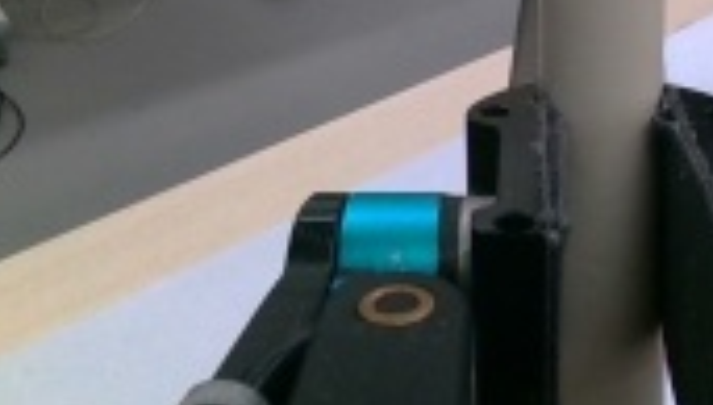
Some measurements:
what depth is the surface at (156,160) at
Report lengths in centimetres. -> approx. 151.4 centimetres
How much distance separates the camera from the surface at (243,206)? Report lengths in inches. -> approx. 20.4 inches
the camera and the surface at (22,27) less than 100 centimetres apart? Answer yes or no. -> no
